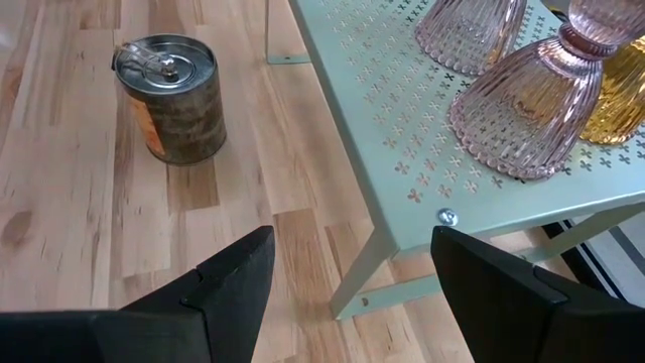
alignment offset from the gripper's centerline to the tin near (x=164, y=65): 142 mm to the left, 52 mm up
alignment offset from the gripper's centerline to the brown paper tag: 161 mm to the left, 11 mm up
fingertip advance needed to reach the tin near (x=164, y=65): 178 mm
depth to the brown paper tag: 264 mm
